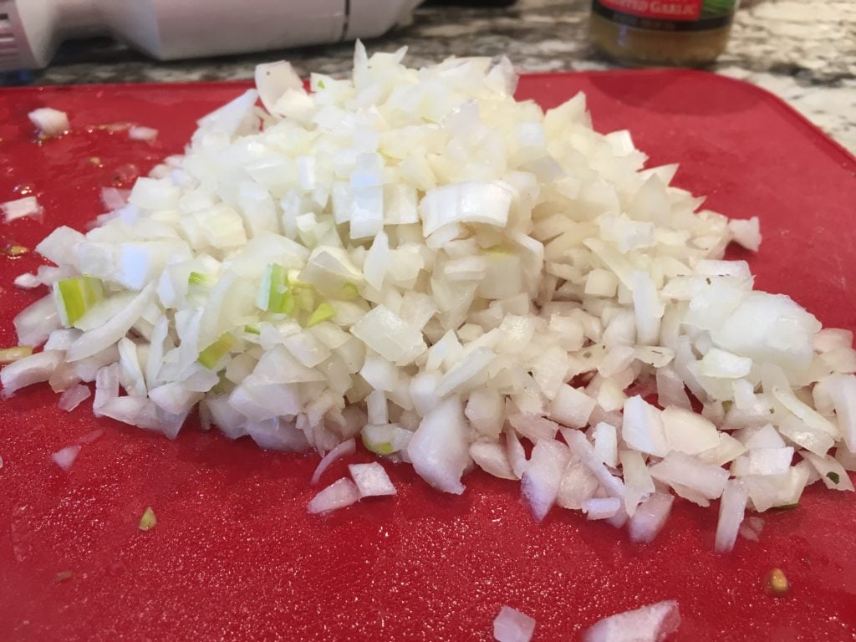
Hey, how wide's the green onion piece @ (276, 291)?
0.7 cm
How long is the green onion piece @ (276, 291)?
1.1 cm
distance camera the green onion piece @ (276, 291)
25.1 cm
